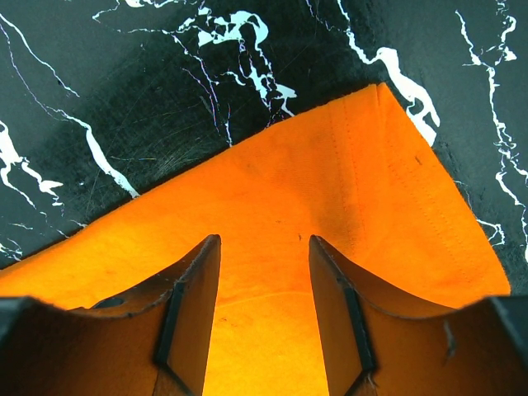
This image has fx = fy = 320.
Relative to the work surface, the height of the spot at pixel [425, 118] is 0.0 in.
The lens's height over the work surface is 6.2 in.
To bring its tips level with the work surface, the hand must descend 1.1 in.
